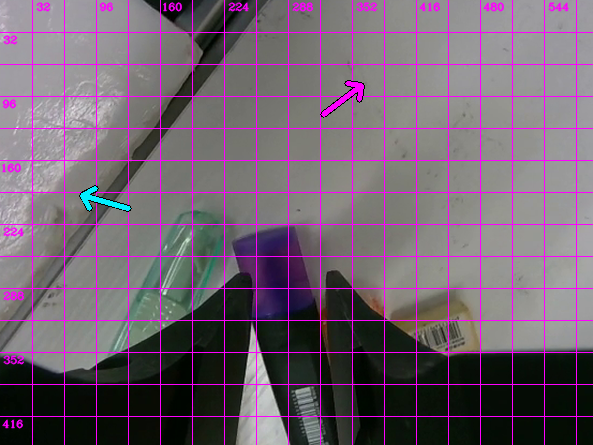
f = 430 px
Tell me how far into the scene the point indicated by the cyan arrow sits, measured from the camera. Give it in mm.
171
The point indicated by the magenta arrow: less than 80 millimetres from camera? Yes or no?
no
